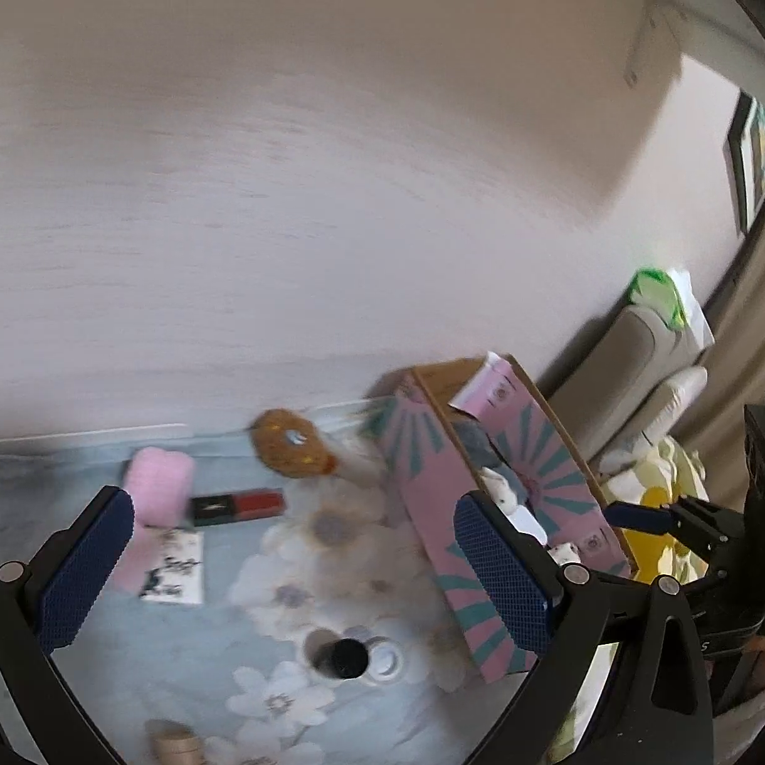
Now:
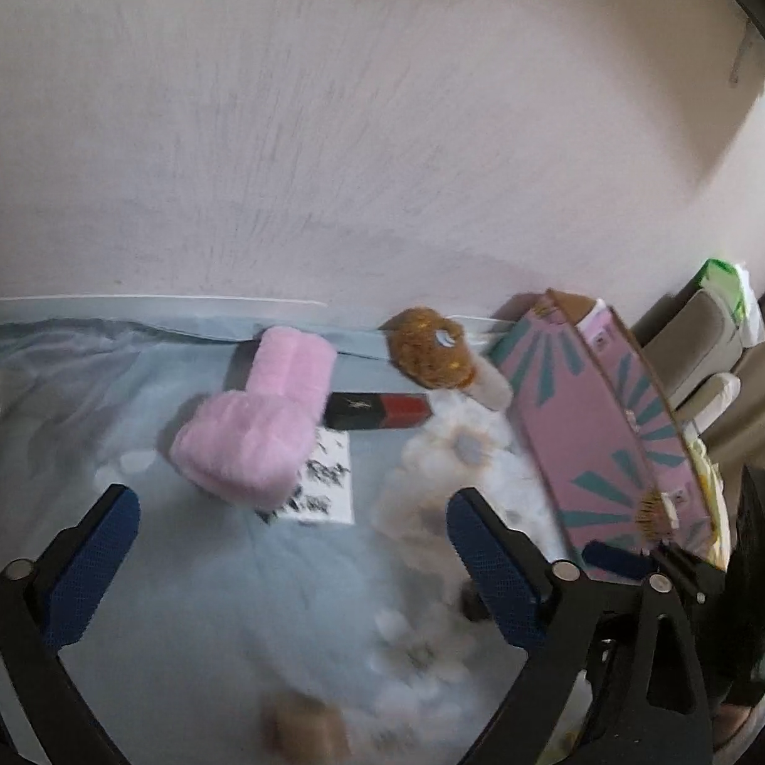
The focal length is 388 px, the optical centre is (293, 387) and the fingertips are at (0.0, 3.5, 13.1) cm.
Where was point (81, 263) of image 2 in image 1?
out of view
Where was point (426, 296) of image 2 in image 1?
[280, 398]
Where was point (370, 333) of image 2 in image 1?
[235, 437]
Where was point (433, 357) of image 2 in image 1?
[286, 455]
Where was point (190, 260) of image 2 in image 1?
[72, 411]
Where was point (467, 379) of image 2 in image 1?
[326, 468]
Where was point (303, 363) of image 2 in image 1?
[164, 477]
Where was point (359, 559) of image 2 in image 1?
[220, 627]
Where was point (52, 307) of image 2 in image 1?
out of view
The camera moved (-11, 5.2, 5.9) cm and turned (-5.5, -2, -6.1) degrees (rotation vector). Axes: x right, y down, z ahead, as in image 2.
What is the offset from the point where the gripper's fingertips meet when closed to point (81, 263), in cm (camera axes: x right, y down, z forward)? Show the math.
Match in image 1: out of view, so can't triangulate
Depth by eye ≈ 20.2 cm
Right of the camera ≈ -12.9 cm
Down from the camera ≈ -7.5 cm
From the fingertips = (right, down, depth) - fingertips = (-12.9, -7.5, 20.2) - (0.0, 3.5, 13.1) = (-12.9, -11.0, 7.1) cm
If I closed now, would that point be between the fingertips? no
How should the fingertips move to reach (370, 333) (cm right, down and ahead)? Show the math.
Match in image 1: (235, 437)
Lens distortion: small
Without the rotation = (235, 437) rotated by (5.5, 2, 6.1) degrees = (246, 394)
Parallax in x = 246 - 370 = -124 px
Pixels from centre = 246 - 293 = -47 px
Depth = (focal length × move right - pixels from centre × move ahead) / parallax = (388 × (-11) - (-47) × 5.9) / (-124) = (-4268 - (-277.3)) / (-124) = -3990.7 / (-124) = 32.2 cm
Right of the camera ≈ 6.6 cm
Down from the camera ≈ -4.6 cm
From the fingertips = (right, down, depth) - fingertips = (6.6, -4.6, 32.2) - (0.0, 3.5, 13.1) = (6.6, -8.1, 19.1) cm
If I closed now, would that point be between the fingertips? no
